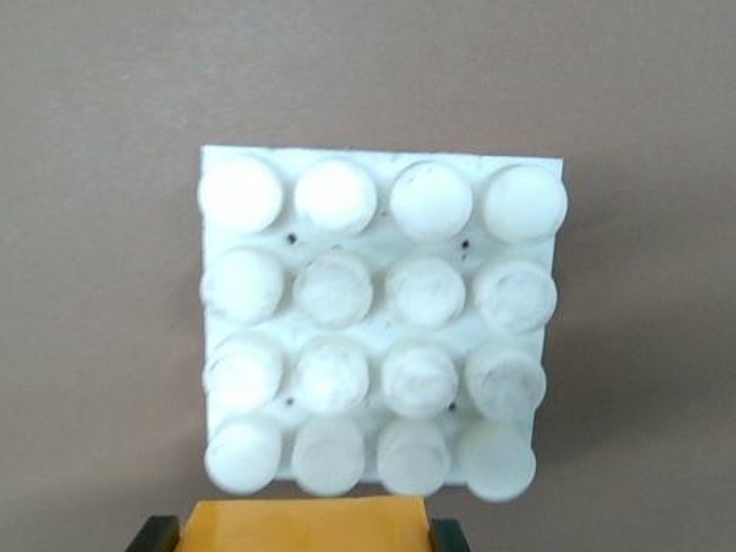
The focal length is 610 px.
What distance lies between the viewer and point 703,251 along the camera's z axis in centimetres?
23.7

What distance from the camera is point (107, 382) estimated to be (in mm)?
234

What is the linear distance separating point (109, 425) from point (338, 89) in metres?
0.157

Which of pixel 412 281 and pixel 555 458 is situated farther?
pixel 555 458

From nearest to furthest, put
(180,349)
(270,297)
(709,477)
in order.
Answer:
(270,297) < (180,349) < (709,477)

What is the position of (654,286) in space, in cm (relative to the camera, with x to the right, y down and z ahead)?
(11.0, 0.4, 23.8)

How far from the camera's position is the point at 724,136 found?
22.9cm

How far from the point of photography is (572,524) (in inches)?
10.09

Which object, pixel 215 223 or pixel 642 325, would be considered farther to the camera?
pixel 642 325

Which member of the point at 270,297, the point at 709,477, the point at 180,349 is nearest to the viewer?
the point at 270,297

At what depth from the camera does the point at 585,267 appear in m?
0.236

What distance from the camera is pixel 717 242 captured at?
0.776 ft

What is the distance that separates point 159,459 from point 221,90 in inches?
5.73

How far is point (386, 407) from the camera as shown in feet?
0.745

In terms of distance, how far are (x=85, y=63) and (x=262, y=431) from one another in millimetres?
144

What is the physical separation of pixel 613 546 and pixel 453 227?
0.530 feet

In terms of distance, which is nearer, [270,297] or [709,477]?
[270,297]

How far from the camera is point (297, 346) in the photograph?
0.222 meters

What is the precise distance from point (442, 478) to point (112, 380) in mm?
133

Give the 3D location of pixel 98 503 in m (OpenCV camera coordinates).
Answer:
(-0.112, 0.095, 0.243)

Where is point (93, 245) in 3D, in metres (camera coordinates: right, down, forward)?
(-0.102, -0.011, 0.223)

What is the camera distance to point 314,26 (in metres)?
0.214

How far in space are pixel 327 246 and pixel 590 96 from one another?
108 mm
